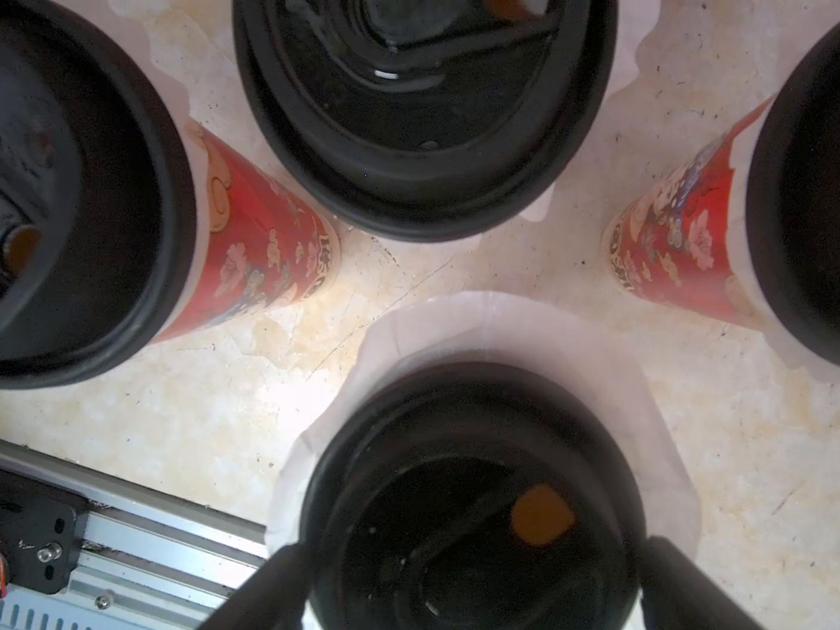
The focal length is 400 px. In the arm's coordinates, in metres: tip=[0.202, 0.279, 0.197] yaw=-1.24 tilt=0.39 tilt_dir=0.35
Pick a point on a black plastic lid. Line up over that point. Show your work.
Black plastic lid: pixel (472, 613)
Where the gripper would land: (473, 576)
Error right in the image ~ 0.001 m
Error up in the image ~ -0.008 m
Image right, in the arm's axes = (cos(yaw), sin(yaw)) = (cos(-1.24), sin(-1.24)) = (0.325, -0.946)
Image up, in the arm's axes = (-sin(yaw), cos(yaw)) = (0.946, 0.325)
Move = error right * image right + error up * image up = 0.001 * (0.325, -0.946) + (-0.008) * (0.946, 0.325) = (-0.007, -0.004) m
New position = tip + move = (0.202, 0.279) + (-0.007, -0.004) = (0.195, 0.275) m
Length of the move = sqrt((-0.007)**2 + (-0.004)**2) = 0.008 m
Lined up before moving (within 0.02 m)? 0.008 < 0.02, so yes
